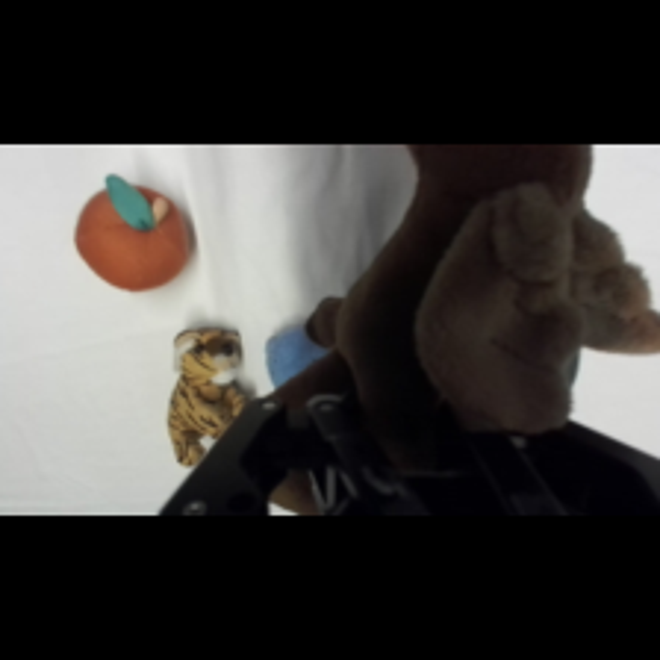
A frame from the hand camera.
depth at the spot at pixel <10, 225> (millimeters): 364
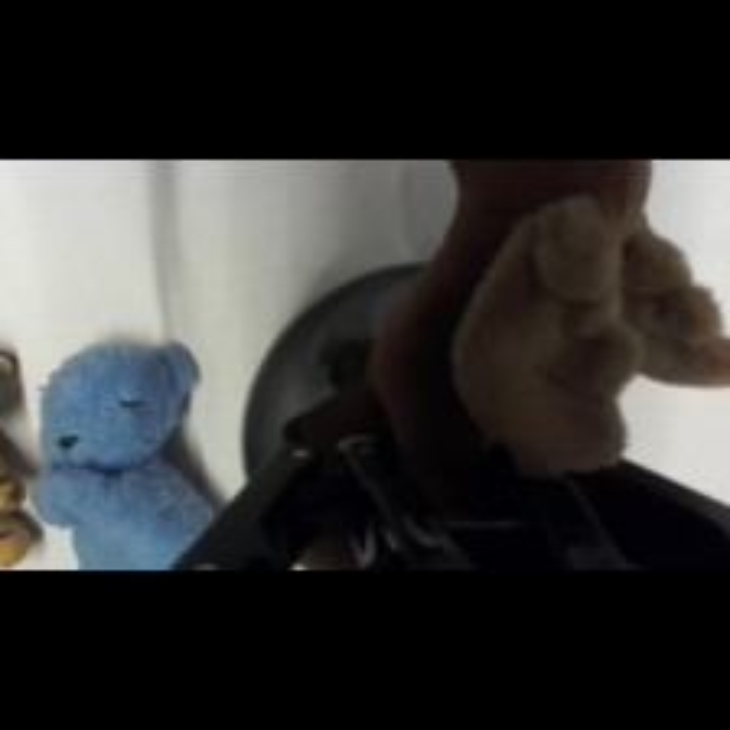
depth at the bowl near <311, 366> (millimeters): 222
